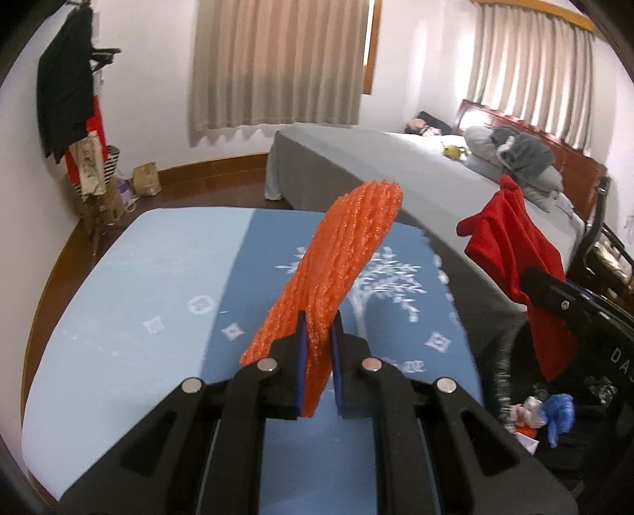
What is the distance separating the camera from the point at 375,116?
88.15 inches

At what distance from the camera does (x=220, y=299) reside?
27.9 centimetres

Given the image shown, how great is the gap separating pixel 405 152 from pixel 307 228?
1.118m

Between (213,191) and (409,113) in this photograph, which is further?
(409,113)

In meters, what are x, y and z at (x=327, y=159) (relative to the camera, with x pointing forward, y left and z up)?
(1.022, -0.035, 0.449)

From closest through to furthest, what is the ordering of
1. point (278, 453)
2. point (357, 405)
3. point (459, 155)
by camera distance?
point (357, 405) < point (278, 453) < point (459, 155)

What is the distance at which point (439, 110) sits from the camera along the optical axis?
228.3 cm

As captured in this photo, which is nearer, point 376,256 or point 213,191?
point 376,256

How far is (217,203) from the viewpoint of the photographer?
5.045 ft

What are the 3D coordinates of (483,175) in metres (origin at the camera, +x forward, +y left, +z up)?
(1.247, -1.065, 0.548)

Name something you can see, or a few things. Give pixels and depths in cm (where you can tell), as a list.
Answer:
- orange foam net sleeve (341, 254)
- blue mat (159, 285): 28.0 cm
- coat stand (67, 95)
- brown paper bag (146, 179): 148.1 cm
- red cloth (511, 246): 11.2 cm

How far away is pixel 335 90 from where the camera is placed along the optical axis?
1.792m

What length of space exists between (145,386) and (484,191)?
1.302 metres

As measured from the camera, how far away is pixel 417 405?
6.1cm

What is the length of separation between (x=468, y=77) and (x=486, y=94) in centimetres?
28.8

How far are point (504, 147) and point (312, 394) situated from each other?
1561 mm

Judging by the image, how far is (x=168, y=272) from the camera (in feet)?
0.985

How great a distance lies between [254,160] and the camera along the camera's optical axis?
6.465ft
